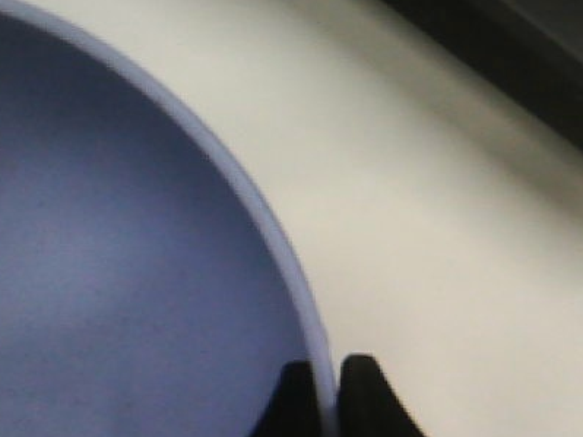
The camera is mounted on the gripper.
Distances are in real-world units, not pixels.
1. Pixel (304, 157) is how far from pixel (108, 360)?
approx. 170mm
2. how far away is pixel (235, 43) from the camera in this shot
approx. 305mm
3. how far is it pixel (24, 345) to pixel (235, 43)
approx. 163mm
4. pixel (250, 10) vs pixel (214, 360), which is further away
pixel (250, 10)
5. For this image, determine the depth of pixel (24, 345).
approx. 190mm
6. Tell which is farther away: pixel (304, 157) or pixel (108, 360).
pixel (304, 157)
